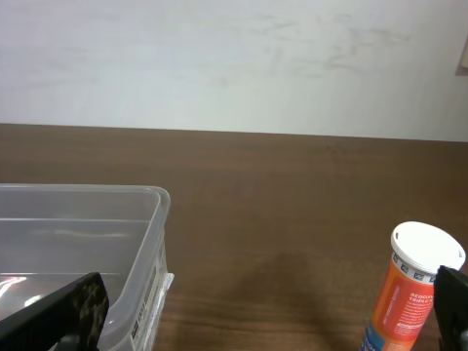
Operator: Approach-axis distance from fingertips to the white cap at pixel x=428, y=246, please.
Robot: 0.058 metres
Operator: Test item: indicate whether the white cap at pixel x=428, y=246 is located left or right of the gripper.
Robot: right
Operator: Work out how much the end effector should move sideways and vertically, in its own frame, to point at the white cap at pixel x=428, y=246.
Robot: right: 0.086 metres; down: 0.027 metres
